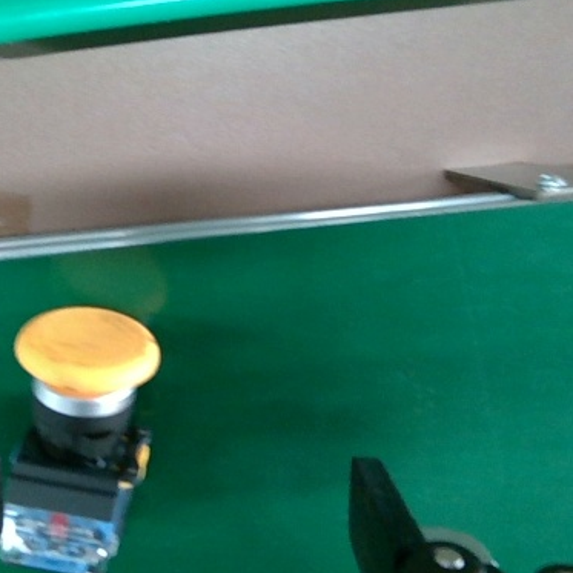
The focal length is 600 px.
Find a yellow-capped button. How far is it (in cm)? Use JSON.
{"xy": [85, 352], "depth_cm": 16.6}
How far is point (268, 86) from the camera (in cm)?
23.6
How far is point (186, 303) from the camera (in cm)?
18.3
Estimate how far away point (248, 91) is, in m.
0.24
